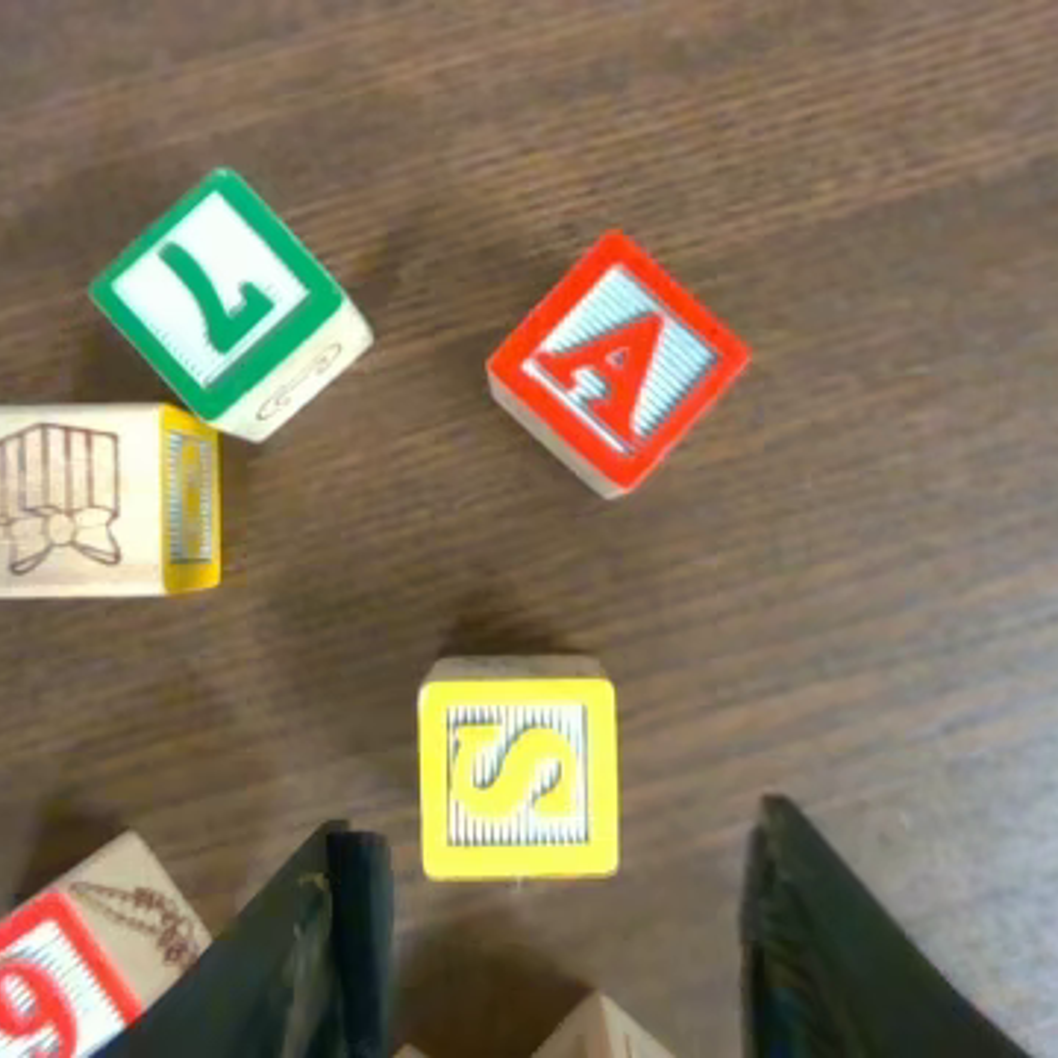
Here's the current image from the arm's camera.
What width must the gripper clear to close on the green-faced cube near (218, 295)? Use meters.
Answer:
About 0.037 m, judging by the image.
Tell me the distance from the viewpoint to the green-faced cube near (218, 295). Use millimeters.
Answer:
149 mm.
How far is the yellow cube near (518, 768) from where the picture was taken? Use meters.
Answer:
Looks like 0.148 m.
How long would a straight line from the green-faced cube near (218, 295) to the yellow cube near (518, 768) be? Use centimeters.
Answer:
It's about 8.7 cm.
